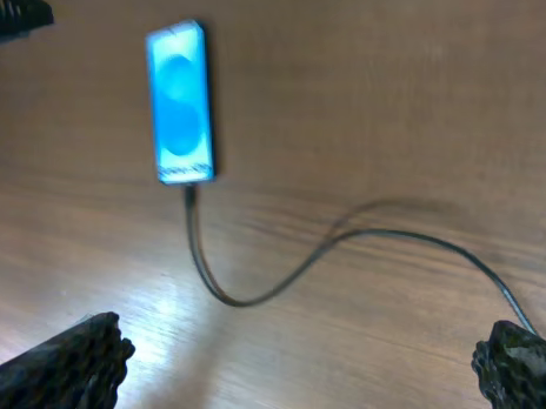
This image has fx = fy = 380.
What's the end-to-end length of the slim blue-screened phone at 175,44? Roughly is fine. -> 16 cm
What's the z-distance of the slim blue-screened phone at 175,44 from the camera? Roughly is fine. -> 39 cm
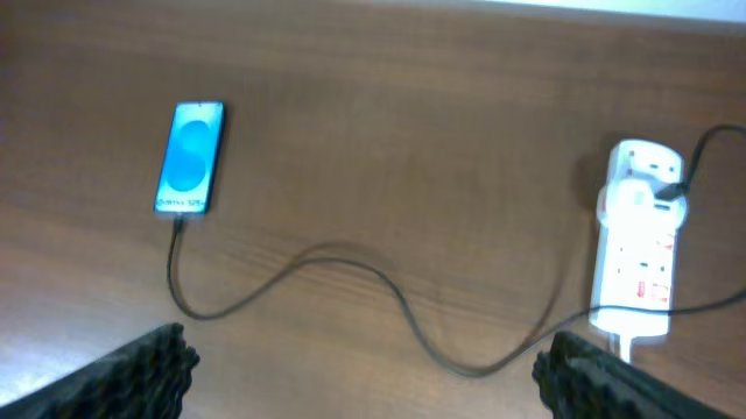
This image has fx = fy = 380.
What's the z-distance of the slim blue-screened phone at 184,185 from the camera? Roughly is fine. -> 49 cm
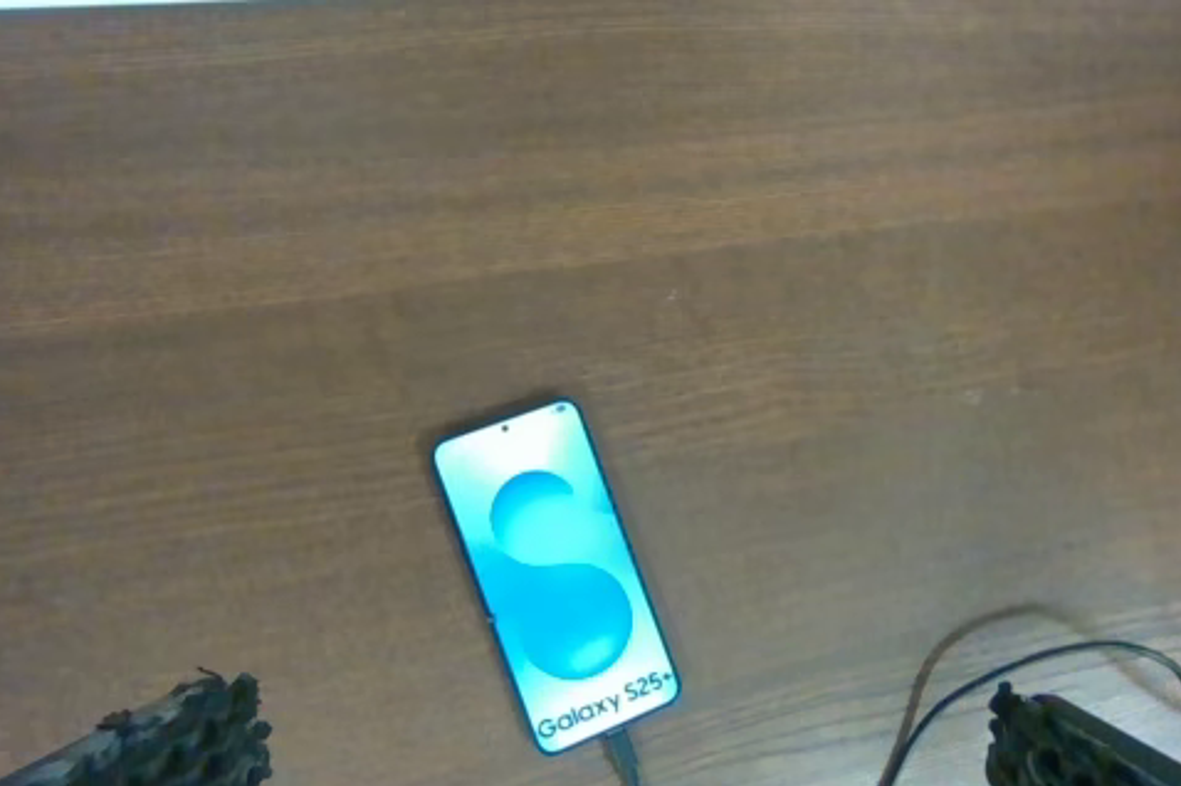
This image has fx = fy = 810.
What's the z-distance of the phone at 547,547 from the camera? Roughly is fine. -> 38 cm
